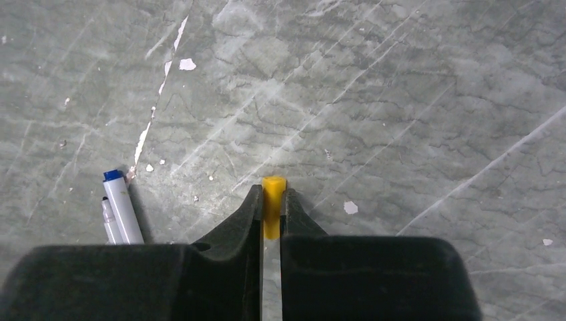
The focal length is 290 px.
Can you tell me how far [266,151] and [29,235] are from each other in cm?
15.9

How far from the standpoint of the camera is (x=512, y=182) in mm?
140

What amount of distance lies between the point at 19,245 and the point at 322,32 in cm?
22.0

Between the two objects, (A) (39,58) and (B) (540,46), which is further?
(A) (39,58)

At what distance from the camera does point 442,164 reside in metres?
0.14

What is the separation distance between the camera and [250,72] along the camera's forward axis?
0.479 feet

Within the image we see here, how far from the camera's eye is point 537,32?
0.423 feet

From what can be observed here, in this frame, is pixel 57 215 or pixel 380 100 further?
pixel 57 215

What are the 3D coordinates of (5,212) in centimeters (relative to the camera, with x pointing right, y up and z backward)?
(-17.4, -3.3, -17.6)

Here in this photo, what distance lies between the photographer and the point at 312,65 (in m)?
0.14

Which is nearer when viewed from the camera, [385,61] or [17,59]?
[385,61]

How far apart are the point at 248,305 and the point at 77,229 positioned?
0.16 meters

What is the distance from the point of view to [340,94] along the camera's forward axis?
143 millimetres

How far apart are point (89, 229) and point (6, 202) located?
0.06 metres

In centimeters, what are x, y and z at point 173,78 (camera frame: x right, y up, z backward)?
(-6.0, 4.2, -15.1)

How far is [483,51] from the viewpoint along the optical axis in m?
0.13

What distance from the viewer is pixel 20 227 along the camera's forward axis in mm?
176

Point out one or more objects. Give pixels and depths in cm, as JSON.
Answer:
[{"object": "blue cap", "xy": [113, 175], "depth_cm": 15.7}, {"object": "yellow-orange cap", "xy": [273, 207], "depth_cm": 11.4}]
